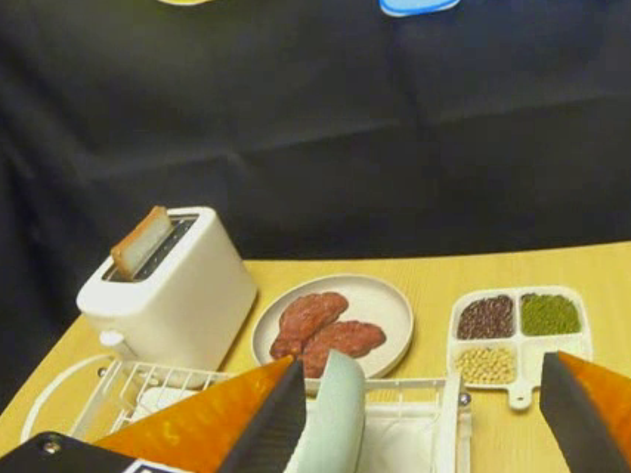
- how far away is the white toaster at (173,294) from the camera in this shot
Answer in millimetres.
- Roughly 516 mm.
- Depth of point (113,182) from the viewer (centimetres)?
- Roughly 85 cm.
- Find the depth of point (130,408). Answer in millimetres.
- Roughly 525 mm.
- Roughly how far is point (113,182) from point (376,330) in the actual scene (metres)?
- Roughly 0.58 m.
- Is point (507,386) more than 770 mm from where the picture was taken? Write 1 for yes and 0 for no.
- 0
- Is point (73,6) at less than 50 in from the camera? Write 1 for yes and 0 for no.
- 1
